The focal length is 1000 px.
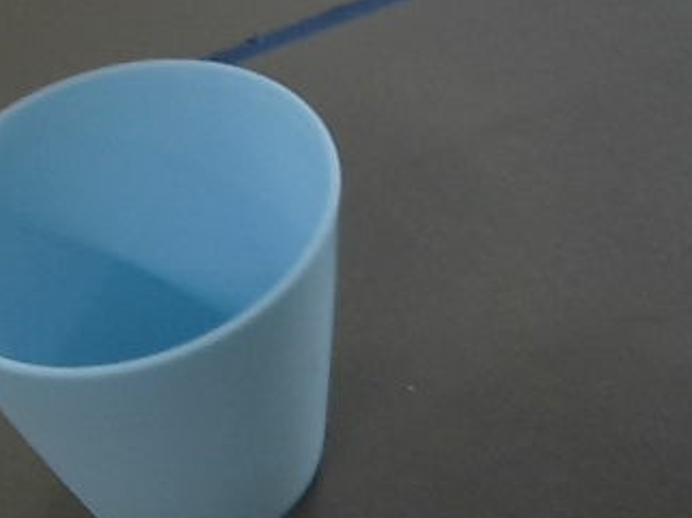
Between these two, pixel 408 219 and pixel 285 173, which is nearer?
pixel 285 173

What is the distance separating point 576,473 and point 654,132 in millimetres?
113

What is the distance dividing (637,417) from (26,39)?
9.67 inches

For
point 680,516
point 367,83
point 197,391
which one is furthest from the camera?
point 367,83

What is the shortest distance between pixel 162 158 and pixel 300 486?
0.251ft

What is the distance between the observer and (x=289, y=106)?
18.7 centimetres

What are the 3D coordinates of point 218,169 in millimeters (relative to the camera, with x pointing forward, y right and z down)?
(205, -26, -18)

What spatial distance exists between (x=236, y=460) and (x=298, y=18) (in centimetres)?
19.9

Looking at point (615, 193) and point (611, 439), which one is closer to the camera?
point (611, 439)

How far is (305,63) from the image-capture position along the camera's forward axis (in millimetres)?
328

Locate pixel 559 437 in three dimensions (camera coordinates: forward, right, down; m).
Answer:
(0.230, 0.046, 0.039)

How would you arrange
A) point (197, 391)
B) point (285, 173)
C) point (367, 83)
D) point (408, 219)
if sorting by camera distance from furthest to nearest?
point (367, 83) → point (408, 219) → point (285, 173) → point (197, 391)

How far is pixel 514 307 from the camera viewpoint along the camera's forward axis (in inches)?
10.02

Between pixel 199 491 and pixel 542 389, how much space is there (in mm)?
88

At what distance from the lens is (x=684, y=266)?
0.26 meters

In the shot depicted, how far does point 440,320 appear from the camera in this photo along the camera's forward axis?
25.3 cm

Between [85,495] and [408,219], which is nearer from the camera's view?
[85,495]

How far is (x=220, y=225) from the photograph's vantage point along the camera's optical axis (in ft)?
0.70

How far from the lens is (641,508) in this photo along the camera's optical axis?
218 millimetres

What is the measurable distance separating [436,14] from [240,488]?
0.20 meters

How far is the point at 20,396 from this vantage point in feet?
0.53

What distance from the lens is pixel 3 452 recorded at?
0.775ft

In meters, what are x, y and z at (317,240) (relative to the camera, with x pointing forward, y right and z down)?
(0.175, -0.005, -0.003)
